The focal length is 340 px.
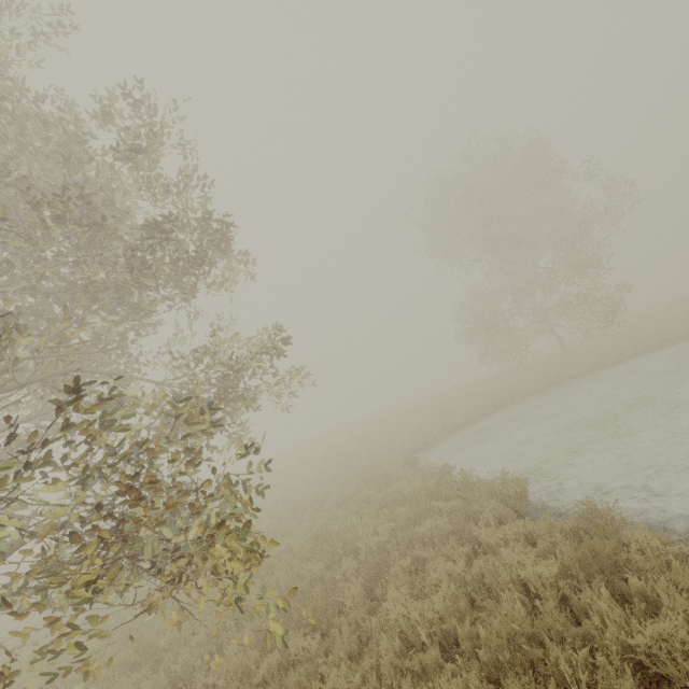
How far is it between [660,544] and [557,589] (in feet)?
4.68

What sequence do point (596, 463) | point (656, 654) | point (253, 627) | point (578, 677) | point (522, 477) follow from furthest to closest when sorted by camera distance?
point (522, 477) → point (596, 463) → point (253, 627) → point (578, 677) → point (656, 654)

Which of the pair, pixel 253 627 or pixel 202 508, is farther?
pixel 253 627

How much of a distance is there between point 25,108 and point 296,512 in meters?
13.3

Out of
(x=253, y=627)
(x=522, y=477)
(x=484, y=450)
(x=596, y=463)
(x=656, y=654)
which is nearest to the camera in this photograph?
(x=656, y=654)

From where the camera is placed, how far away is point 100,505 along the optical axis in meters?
3.23

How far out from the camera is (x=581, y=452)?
9.45 meters

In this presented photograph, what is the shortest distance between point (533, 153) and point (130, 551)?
28.4m

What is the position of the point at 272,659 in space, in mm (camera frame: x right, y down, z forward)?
(-1055, 4642, 5078)

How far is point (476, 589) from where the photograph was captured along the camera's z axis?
502 centimetres

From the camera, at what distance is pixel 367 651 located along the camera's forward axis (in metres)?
4.80

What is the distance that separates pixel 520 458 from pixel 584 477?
2.79 metres

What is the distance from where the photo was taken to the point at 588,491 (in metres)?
7.23

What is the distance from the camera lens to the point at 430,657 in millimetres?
4137

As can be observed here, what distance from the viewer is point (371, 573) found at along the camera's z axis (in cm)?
618

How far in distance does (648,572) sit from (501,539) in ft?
7.19

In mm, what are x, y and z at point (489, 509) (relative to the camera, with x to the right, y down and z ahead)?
(3039, 3468, 7230)

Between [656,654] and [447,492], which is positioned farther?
[447,492]

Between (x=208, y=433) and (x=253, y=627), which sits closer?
(x=208, y=433)

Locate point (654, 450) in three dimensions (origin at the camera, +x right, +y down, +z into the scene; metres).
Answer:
(7.20, 2.47, 8.02)

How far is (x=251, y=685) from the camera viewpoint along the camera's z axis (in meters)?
5.30
